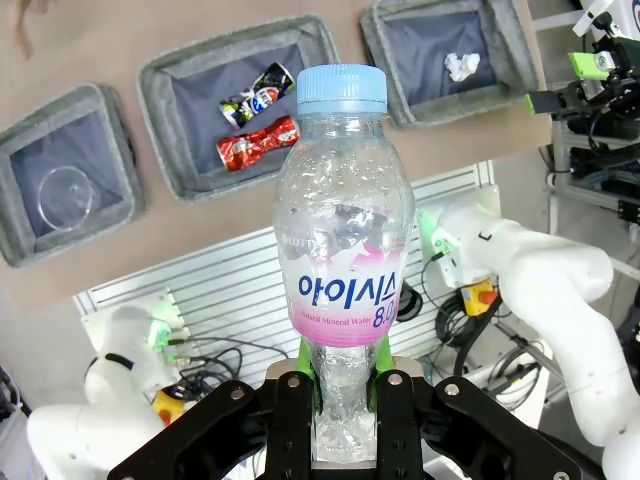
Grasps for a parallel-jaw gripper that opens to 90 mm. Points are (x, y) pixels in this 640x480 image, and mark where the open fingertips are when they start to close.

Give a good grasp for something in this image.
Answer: [[245, 81], [270, 114]]

